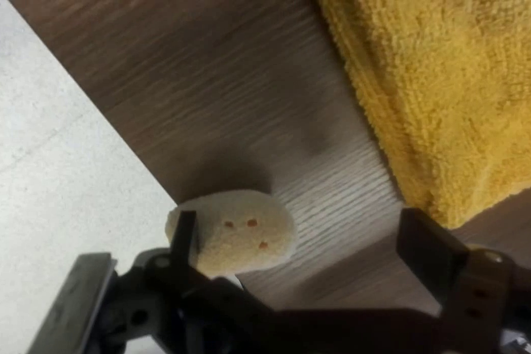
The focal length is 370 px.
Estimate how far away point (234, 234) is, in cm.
16.0
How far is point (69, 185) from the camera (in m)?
0.888
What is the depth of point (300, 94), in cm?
16.3
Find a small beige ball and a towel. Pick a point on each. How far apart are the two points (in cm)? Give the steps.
Small beige ball: at (241, 233), depth ≈ 16.1 cm
Towel: at (459, 101), depth ≈ 17.1 cm
Difference in the image plane ≈ 11.7 cm
Depth difference = 17.1 - 16.1 = 1.0 cm
Total distance = √(difference in the image plane² + depth difference²) = √(11.7² + 1.0²) = 11.7 cm
